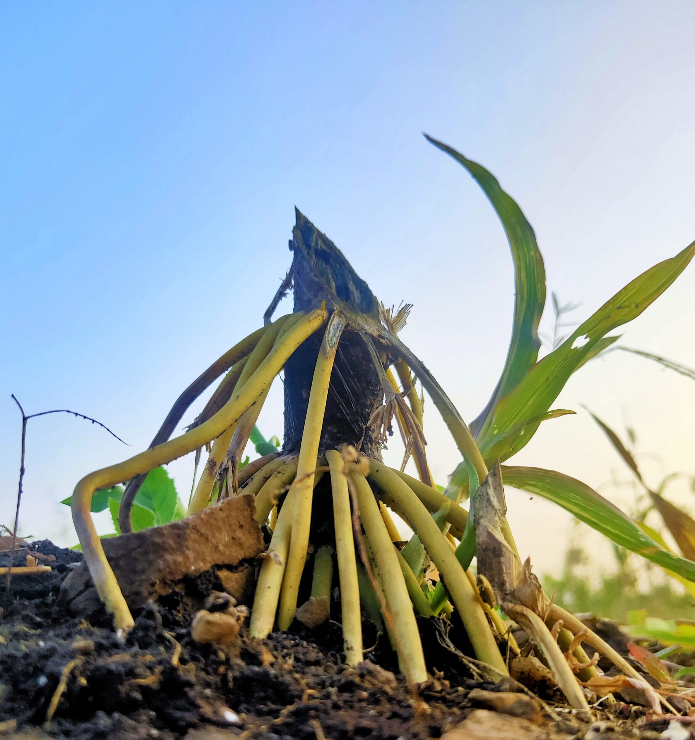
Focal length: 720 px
### Could you tell me the width of the green corn leaf near <522, 283>? (in cm) Roughly is fine.
1

### Between the green corn leaf near <522, 283> and the yellow brace root near <165, 457>, how far is it? (in cm) Roughly is fine.
15

### Which one is more in the foreground, the green corn leaf near <522, 283> or the yellow brace root near <165, 457>?
yellow brace root

